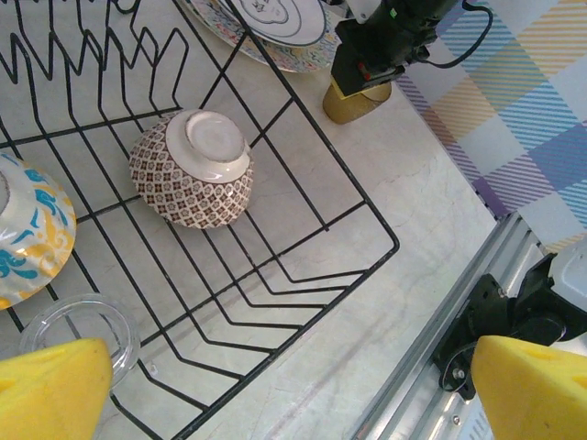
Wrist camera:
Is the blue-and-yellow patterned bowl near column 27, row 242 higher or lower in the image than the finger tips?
Higher.
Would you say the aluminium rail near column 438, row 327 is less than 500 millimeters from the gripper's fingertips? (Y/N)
Y.
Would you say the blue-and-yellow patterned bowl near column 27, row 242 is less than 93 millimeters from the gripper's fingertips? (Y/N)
N.
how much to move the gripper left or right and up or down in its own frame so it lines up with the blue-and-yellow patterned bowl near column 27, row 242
Left 163 millimeters, down 37 millimeters.
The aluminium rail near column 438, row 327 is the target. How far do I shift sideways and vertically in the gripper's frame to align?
Right 195 millimeters, down 255 millimeters.
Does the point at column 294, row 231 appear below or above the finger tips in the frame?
Above.
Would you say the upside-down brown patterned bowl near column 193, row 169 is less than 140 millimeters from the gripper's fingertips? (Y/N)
N.
